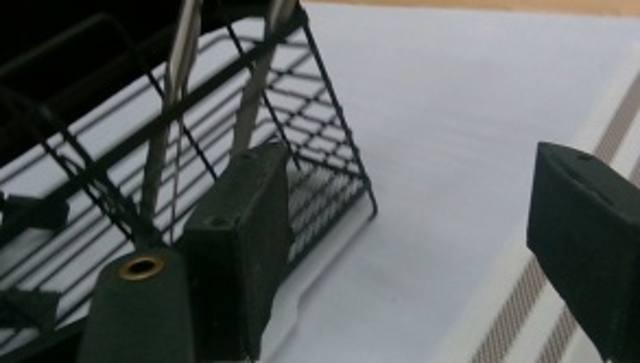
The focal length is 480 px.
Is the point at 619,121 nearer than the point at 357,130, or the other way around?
the point at 619,121

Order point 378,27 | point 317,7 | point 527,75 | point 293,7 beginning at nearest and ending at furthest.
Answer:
point 293,7 < point 527,75 < point 378,27 < point 317,7

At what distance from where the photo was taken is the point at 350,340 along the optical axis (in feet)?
0.73

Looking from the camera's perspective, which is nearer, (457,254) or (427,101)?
(457,254)

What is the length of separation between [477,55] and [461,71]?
0.02m

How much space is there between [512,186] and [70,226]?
1.071ft

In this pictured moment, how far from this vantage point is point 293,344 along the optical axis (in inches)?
9.12

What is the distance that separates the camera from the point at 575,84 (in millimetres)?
295

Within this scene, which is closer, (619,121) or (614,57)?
(619,121)

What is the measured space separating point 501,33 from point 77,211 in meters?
0.37

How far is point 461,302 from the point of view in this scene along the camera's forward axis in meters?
0.21

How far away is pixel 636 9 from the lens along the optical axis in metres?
0.37

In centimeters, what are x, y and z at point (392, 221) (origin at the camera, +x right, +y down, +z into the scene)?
(4.1, 2.2, 26.6)

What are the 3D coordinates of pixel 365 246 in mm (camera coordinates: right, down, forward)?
(26, 35, 261)

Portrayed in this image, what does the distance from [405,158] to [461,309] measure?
4.53 inches

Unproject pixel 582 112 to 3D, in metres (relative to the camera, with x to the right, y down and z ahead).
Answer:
(0.161, -0.042, 0.274)

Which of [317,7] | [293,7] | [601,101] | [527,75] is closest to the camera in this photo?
[293,7]

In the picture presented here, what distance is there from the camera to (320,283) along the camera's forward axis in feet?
0.83

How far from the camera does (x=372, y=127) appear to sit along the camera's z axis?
13.38 inches

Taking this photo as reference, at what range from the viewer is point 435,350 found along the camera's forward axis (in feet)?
0.67

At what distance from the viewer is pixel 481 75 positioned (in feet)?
1.11

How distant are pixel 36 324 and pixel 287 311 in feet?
0.49

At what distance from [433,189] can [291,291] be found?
9.9cm
